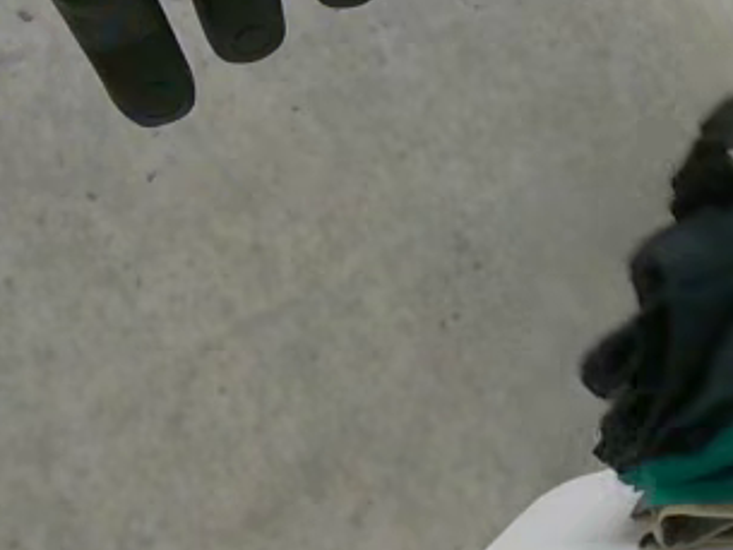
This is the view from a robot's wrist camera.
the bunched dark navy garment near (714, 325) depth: 0.59 meters.
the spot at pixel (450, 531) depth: 0.89 meters.
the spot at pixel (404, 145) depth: 1.03 meters.
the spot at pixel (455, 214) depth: 1.04 meters.
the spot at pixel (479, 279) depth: 1.03 meters.
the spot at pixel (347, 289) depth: 0.91 meters.
